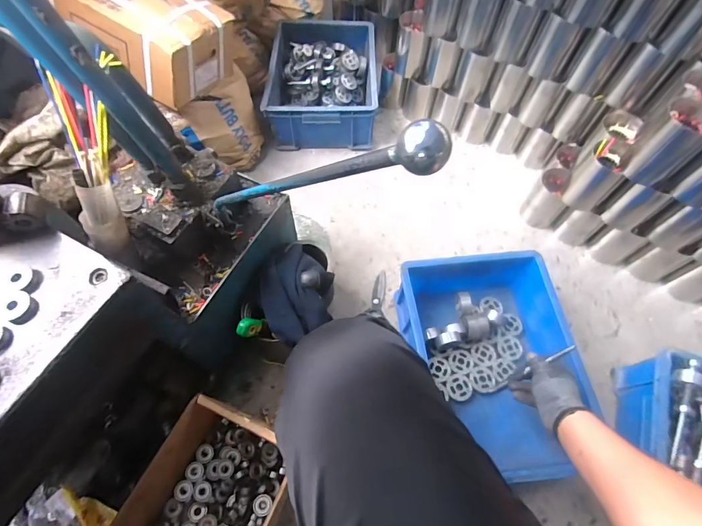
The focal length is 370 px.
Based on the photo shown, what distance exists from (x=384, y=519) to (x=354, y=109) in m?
0.897

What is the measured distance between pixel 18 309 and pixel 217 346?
41.5 centimetres

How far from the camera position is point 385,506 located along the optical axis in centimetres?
30.0

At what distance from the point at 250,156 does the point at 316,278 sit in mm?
598

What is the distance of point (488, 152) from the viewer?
1087 millimetres

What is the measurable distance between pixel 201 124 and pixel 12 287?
617mm

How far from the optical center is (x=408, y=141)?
7.85 inches

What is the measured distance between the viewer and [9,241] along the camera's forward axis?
42.5 cm

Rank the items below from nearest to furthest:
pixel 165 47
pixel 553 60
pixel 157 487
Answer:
pixel 157 487, pixel 165 47, pixel 553 60

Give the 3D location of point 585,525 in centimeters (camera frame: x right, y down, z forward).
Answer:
(42.6, 47.6, 68.7)

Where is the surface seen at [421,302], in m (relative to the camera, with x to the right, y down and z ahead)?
(0.154, 0.085, 0.817)

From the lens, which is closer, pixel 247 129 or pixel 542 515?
pixel 542 515

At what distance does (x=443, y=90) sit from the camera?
3.358ft

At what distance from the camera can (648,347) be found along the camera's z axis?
848 millimetres

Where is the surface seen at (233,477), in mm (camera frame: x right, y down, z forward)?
(-207, 380, 662)

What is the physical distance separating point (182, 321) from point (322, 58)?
2.774 feet

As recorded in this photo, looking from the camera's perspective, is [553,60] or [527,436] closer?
[527,436]

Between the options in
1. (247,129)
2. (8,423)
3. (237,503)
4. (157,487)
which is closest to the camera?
(8,423)

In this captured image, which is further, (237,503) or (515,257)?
(515,257)

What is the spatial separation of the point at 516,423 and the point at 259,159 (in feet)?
2.936

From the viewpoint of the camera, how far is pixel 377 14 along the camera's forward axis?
113.1cm

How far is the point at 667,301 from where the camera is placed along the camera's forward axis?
895 mm

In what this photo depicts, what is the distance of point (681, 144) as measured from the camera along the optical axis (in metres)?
0.642
